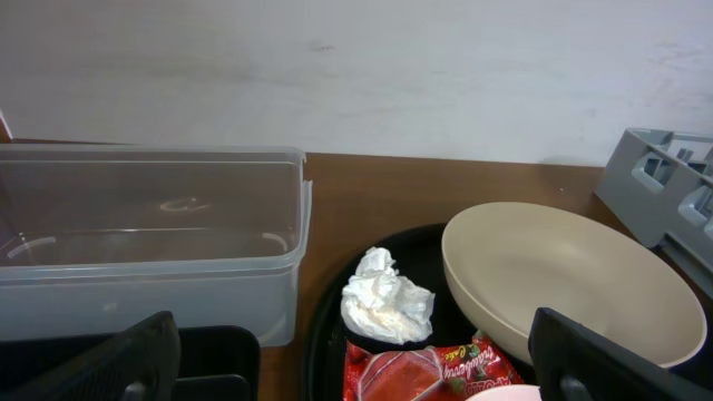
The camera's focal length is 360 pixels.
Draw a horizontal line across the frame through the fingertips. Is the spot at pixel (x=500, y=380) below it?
Yes.
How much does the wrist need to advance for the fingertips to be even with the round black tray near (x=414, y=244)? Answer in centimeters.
27.1 cm.
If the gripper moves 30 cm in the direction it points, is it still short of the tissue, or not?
No.
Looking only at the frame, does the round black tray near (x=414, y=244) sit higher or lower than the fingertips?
Higher.
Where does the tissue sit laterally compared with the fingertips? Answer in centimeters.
Right: 2.2 cm.
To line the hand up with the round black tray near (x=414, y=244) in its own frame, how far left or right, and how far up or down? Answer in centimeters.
Right: 6.1 cm, down: 14.9 cm.
